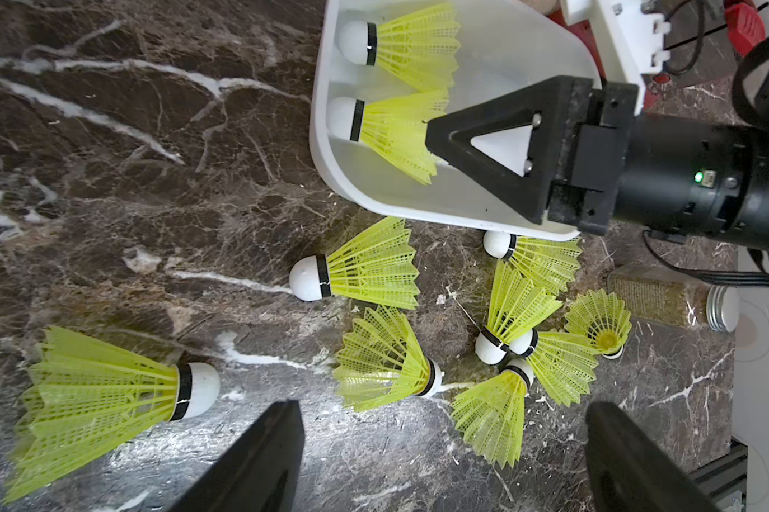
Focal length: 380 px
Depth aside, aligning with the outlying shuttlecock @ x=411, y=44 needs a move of 0.8in left and 2.5in up.
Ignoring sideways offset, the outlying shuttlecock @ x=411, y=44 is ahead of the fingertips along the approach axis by 8.3in.
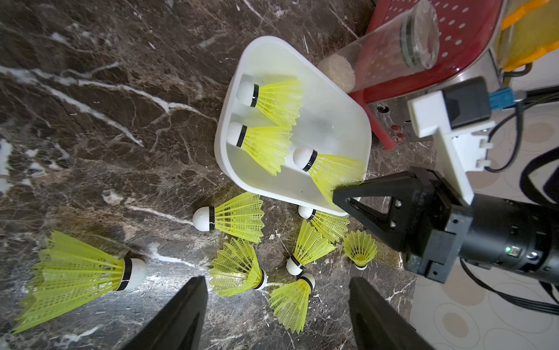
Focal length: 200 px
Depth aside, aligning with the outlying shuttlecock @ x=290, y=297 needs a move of 0.8in right and 7.9in down.
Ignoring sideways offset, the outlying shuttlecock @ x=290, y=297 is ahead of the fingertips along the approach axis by 4.9in.
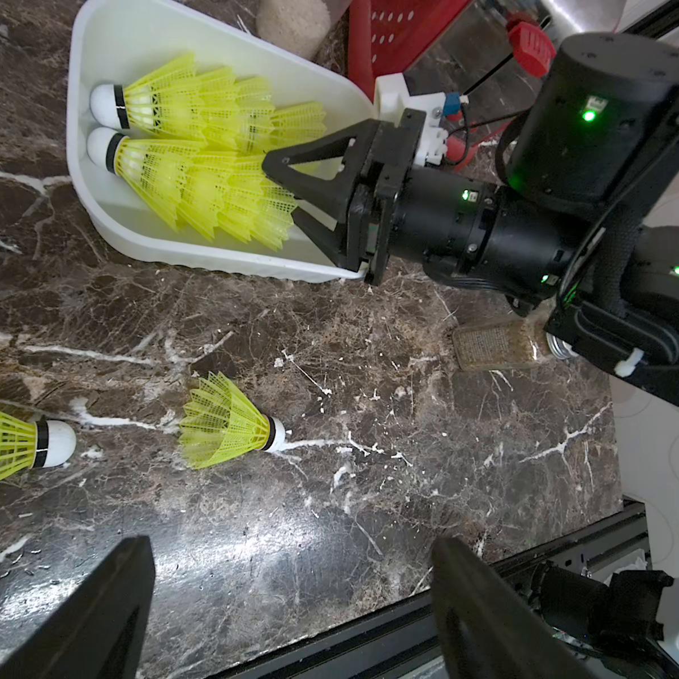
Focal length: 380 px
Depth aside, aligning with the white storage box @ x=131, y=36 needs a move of 4.2in left and 5.7in up.
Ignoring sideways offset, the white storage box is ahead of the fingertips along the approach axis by 10.1in.
